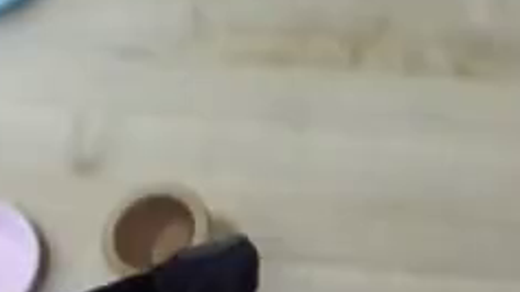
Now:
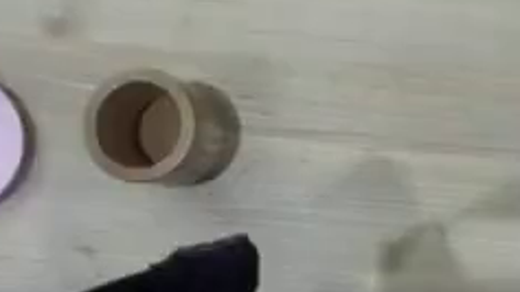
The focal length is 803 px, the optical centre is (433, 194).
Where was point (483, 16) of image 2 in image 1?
[476, 156]
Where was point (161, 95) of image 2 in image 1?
[176, 211]
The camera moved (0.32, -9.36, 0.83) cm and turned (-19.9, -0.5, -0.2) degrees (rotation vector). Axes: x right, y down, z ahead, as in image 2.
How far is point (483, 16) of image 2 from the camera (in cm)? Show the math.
Same point in image 1: (476, 156)
Lens distortion: small
Corrected for the turn = (476, 156) rotated by (19.9, 0.5, 0.2) degrees = (488, -140)
Parallax in y = -140 - 16 = -156 px
Pixels from centre = -140 - 194 = -334 px
Depth = (focal length * move down - pixels from centre * move ahead) / parallax = (803 * (-9.36) - (-334) * 0.83) / (-156) = (-7516.08 - (-277.22)) / (-156) = -7238.86 / (-156) = 46.4 cm
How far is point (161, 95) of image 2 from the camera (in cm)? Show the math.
Same point in image 1: (176, 211)
Lens distortion: small
Corrected for the turn = (176, 211) rotated by (19.9, 0.5, 0.2) degrees = (170, -78)
Parallax in y = -78 - 95 = -173 px
Pixels from centre = -78 - 194 = -272 px
Depth = (focal length * move down - pixels from centre * move ahead) / parallax = (803 * (-9.36) - (-272) * 0.83) / (-173) = (-7516.08 - (-225.76)) / (-173) = -7290.32 / (-173) = 42.1 cm
